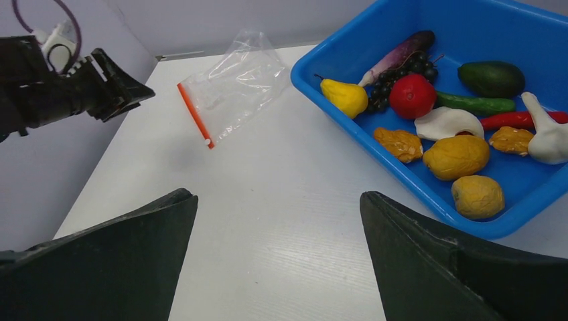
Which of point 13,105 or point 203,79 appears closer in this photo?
point 13,105

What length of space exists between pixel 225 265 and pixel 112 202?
1.206 feet

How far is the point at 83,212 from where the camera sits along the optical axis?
0.710m

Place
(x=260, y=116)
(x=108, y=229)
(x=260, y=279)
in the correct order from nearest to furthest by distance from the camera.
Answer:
(x=108, y=229)
(x=260, y=279)
(x=260, y=116)

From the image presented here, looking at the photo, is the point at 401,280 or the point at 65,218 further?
the point at 65,218

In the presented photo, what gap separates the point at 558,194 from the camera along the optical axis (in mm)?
278

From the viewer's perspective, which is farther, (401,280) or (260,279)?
(260,279)

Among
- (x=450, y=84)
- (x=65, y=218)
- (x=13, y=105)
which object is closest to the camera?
(x=13, y=105)

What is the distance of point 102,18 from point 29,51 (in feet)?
1.778

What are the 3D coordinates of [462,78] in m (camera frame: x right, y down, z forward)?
(0.305, -0.136, 0.483)

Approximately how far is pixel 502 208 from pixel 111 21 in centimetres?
102.2

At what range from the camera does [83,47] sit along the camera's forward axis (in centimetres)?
77.2

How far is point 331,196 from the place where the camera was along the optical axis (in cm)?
49.7

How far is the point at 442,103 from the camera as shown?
48.1 centimetres

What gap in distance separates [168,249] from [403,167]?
30.2cm

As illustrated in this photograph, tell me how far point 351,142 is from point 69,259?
506 millimetres

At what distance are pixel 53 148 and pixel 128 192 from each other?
0.793ft

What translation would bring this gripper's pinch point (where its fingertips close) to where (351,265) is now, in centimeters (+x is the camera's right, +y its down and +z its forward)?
(10.8, 14.2, 28.3)

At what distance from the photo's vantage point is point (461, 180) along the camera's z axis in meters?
0.385

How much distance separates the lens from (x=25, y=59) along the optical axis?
371 mm

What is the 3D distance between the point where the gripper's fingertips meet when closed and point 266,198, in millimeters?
396

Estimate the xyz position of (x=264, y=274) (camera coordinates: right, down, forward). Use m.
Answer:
(-0.029, 0.189, 0.473)

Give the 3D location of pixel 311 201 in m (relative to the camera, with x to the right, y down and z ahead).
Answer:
(0.051, 0.074, 0.506)

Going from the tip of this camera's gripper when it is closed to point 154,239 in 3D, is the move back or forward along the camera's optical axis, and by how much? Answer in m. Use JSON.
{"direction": "back", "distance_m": 0.048}

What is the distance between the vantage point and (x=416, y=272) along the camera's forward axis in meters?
0.089

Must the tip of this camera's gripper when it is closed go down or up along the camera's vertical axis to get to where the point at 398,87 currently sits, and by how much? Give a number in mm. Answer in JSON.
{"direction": "up", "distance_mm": 135}

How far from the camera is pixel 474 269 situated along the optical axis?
6.2cm
